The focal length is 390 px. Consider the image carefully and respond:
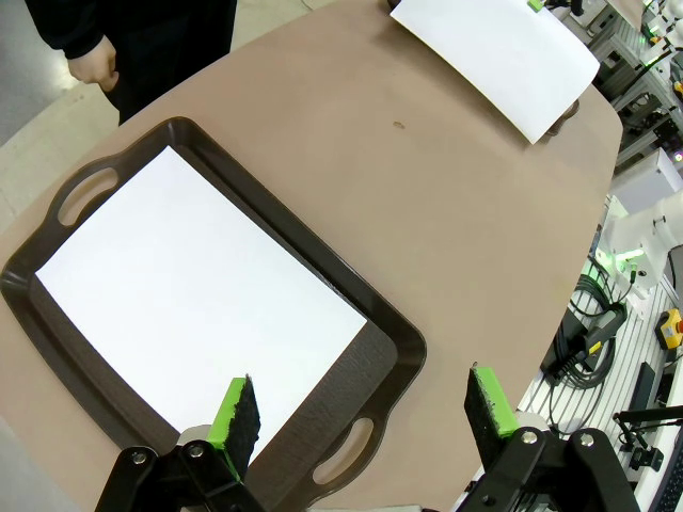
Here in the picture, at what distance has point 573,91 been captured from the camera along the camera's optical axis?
50.3 centimetres

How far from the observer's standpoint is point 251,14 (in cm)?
161.9

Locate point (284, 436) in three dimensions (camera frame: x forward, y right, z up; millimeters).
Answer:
(342, -55, -168)

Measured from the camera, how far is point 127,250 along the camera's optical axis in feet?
1.129

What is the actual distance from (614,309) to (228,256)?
0.784 meters

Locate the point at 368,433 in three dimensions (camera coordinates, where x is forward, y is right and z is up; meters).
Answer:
(0.364, 0.027, -0.174)

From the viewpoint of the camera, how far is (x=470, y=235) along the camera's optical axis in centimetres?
49.0

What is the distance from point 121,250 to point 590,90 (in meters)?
1.035

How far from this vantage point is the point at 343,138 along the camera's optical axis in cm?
47.1

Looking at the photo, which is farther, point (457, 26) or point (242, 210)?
point (457, 26)

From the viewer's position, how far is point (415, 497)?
36.8 cm

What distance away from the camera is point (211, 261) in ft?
1.216

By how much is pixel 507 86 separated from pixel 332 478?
594 mm

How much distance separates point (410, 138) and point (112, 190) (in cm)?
38.0

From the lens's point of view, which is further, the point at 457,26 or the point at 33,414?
the point at 457,26

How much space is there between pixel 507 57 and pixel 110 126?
147.1cm

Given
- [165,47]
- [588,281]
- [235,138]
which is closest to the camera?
[235,138]

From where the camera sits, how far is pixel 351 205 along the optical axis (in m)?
0.447

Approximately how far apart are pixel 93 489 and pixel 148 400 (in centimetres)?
11.7

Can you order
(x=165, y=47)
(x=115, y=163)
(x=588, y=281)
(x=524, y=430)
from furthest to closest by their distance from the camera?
(x=588, y=281), (x=165, y=47), (x=115, y=163), (x=524, y=430)

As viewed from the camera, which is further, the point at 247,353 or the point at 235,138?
the point at 235,138

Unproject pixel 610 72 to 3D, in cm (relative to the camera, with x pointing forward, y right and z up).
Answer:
(201.6, 190.0, 133.7)

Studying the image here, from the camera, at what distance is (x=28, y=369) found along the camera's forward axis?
28.2 cm
